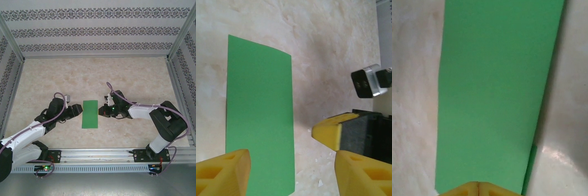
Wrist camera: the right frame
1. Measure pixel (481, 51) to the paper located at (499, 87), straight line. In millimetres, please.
around 26 mm
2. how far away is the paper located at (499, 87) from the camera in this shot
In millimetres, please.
around 131 mm
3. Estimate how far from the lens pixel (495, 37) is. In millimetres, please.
around 129 mm
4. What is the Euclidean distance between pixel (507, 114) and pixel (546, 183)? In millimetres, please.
around 43 mm
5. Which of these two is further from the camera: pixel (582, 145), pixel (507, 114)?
pixel (507, 114)
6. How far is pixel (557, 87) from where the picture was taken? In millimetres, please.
around 104 mm
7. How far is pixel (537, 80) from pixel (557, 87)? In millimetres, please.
around 11 mm
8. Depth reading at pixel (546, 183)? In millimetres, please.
around 113 mm
